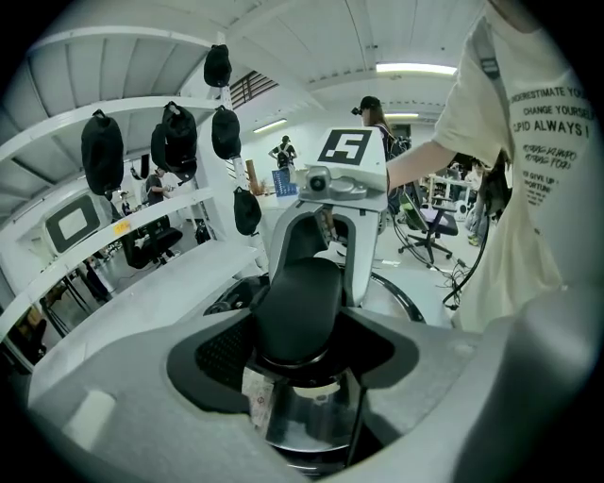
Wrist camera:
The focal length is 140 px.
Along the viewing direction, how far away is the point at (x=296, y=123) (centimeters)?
The point at (x=296, y=123) sits about 359.6 centimeters away.
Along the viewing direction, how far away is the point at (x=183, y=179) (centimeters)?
The point at (x=183, y=179) sits about 44.3 centimeters away.
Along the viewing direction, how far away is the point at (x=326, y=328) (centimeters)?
The point at (x=326, y=328) sits about 9.0 centimeters away.
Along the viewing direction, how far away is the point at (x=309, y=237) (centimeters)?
The point at (x=309, y=237) sits about 18.3 centimeters away.
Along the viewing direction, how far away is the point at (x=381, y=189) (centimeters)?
The point at (x=381, y=189) sits about 13.0 centimeters away.
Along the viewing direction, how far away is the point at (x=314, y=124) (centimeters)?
The point at (x=314, y=124) sits about 350.6 centimeters away.
